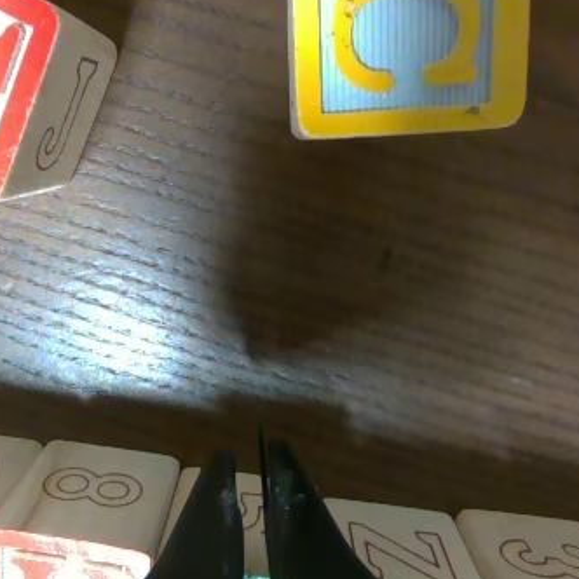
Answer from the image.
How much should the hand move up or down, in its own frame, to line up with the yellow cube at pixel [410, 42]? You'd move 6.9 cm up.
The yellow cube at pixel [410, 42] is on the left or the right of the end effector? The answer is right.
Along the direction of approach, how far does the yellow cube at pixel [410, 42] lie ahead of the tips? Approx. 0.8 cm.
